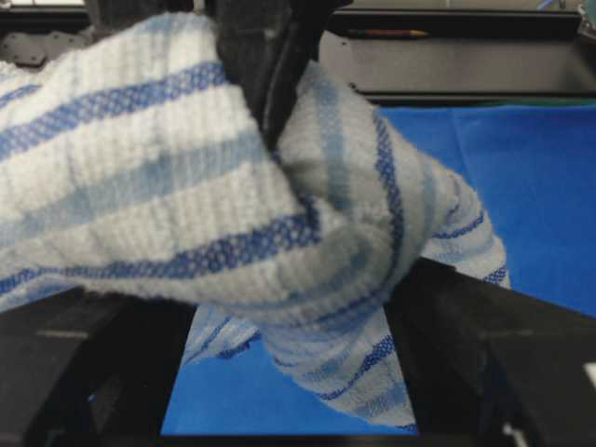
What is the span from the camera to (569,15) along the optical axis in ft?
2.30

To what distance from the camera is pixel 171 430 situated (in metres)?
0.36

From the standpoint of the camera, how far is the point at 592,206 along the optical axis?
502 mm

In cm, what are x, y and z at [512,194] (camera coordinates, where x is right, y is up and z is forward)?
(18.4, 3.2, 50.9)

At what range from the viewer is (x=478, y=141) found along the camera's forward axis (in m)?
0.56

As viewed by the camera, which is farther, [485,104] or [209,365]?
[485,104]

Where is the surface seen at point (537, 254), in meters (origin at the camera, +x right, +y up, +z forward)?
(0.187, -0.017, 0.465)

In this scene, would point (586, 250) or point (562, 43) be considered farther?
point (562, 43)

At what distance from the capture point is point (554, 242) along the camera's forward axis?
0.47 meters

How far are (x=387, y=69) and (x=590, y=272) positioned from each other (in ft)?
1.00

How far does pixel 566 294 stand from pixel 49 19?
614 millimetres

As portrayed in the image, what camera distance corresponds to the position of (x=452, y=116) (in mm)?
577

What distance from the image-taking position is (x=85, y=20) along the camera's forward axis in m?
0.69

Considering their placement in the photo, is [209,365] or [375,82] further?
[375,82]

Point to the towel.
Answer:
[187,186]

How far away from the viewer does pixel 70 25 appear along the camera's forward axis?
0.69 meters

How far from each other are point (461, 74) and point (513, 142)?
0.401 ft

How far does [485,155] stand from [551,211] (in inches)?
3.12
